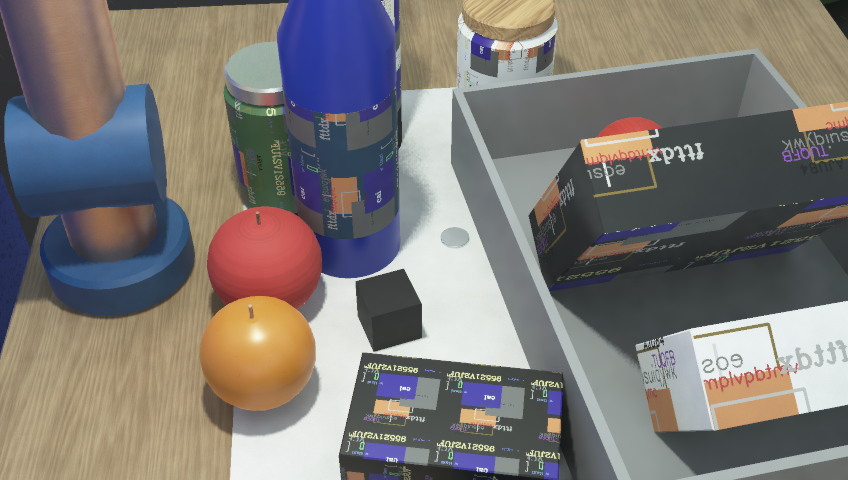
Which is farther out, the coin located at (454, 237) or the point at (802, 25)? point at (802, 25)
From this vantage point, how far off is the point at (737, 19) in millimetres? No need to be exact. 1017
What depth does the camera see the box located at (692, 196) at in millimetres? No need to be exact. 605
How far do you reckon the point at (297, 363) is from the block located at (389, 309) in millimetres? No need to be exact. 80
For the log: distance between the coin located at (454, 237) and the box located at (692, 196) in millimetres? No need to be exact. 222
